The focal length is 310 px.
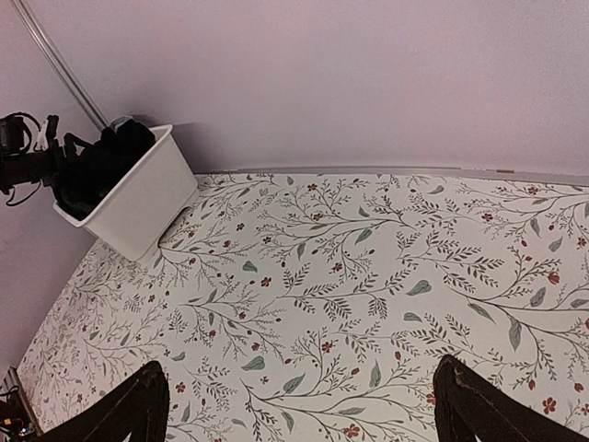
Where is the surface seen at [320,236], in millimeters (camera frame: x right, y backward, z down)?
(37, -470, 25)

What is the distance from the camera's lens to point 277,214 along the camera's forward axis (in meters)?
0.541

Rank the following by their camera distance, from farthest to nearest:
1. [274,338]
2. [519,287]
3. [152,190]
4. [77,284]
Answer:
1. [77,284]
2. [152,190]
3. [274,338]
4. [519,287]

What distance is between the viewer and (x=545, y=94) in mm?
303

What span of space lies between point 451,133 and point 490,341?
303 millimetres

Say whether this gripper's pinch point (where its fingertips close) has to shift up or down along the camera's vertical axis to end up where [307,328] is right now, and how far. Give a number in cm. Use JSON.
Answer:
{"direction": "down", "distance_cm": 8.3}

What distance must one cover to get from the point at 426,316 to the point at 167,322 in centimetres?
38.9

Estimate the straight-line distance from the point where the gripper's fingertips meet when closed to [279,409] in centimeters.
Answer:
27.7

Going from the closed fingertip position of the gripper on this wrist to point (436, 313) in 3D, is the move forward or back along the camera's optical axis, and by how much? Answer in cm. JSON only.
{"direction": "forward", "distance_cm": 23.1}

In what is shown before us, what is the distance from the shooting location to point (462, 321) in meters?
0.303

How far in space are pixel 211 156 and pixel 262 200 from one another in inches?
8.79

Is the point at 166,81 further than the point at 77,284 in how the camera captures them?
No

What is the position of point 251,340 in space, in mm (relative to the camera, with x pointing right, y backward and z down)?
(-59, -393, 160)

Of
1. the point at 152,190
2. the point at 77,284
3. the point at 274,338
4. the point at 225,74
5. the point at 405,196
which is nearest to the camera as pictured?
the point at 274,338

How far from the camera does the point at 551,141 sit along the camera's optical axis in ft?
1.130

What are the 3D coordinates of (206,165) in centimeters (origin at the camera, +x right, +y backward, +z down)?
(-22.2, -75.2, -13.5)

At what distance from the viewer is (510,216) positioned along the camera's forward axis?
1.179 feet

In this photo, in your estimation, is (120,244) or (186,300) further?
(120,244)

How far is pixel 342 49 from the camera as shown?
1.293ft

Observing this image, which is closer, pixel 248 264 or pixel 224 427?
pixel 224 427

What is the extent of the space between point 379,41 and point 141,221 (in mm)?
517

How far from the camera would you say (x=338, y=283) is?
0.403 meters

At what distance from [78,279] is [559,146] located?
1.046m

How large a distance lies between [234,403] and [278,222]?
11.62 inches

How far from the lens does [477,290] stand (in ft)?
1.046

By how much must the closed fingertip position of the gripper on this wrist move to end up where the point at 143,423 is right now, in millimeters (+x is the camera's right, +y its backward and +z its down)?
(-50, 16, 12)

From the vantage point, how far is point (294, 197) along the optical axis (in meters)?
0.552
